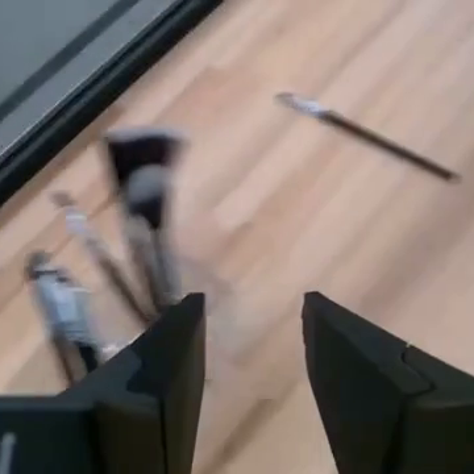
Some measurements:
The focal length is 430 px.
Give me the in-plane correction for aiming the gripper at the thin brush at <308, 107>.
right 6.0 centimetres; up 4.0 centimetres
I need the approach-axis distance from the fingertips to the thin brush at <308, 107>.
about 24.7 centimetres
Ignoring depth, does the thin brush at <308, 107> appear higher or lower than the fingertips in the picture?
higher
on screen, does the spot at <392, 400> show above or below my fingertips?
below
